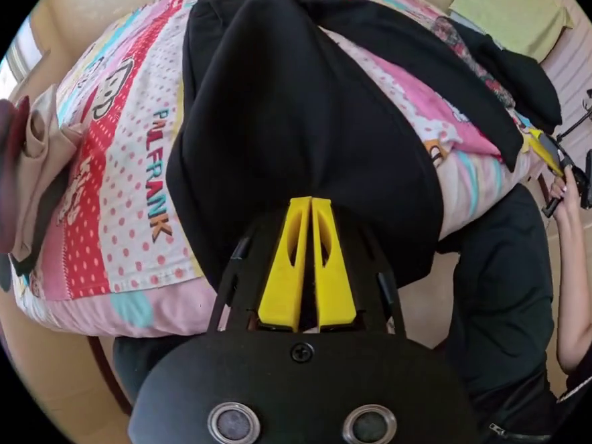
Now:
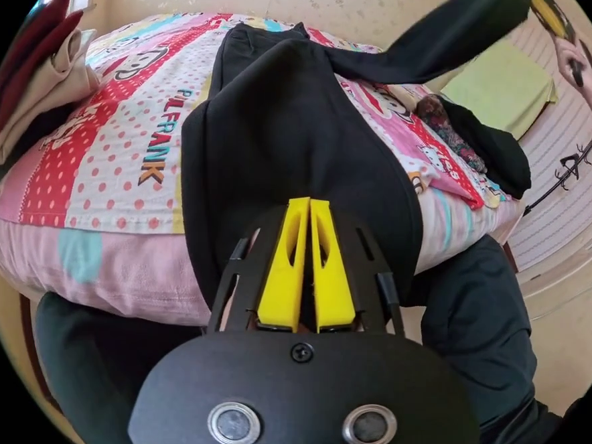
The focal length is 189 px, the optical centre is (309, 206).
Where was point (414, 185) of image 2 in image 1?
[433, 157]
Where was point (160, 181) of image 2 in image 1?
[170, 233]
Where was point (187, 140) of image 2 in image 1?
[175, 192]
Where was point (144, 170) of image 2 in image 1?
[153, 227]
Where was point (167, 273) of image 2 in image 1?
[205, 306]
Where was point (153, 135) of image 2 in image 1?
[147, 185]
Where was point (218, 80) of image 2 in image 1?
[190, 82]
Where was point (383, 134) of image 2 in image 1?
[391, 90]
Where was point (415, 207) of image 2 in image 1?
[433, 184]
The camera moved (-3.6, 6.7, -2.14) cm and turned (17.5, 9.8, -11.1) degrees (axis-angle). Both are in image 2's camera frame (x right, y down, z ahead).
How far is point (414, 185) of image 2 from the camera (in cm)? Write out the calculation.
In image 1: (433, 157)
Lens distortion: too large to triangulate
Depth by eye: about 26.5 cm
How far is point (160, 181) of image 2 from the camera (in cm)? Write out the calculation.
In image 1: (170, 233)
Lens distortion: too large to triangulate
Depth by eye: about 15.1 cm
